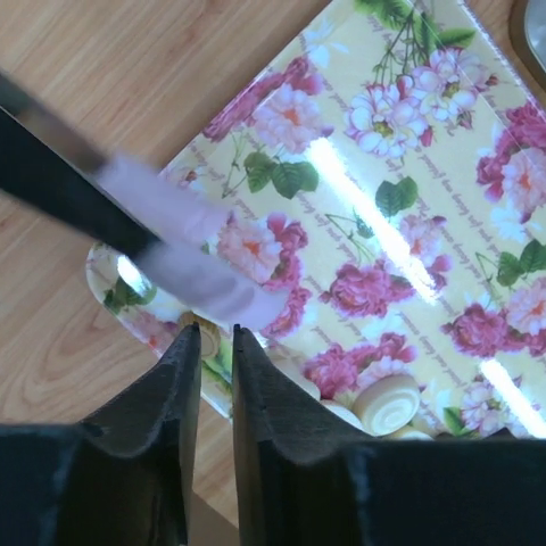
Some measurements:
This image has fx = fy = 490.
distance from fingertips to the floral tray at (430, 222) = 15.4 cm
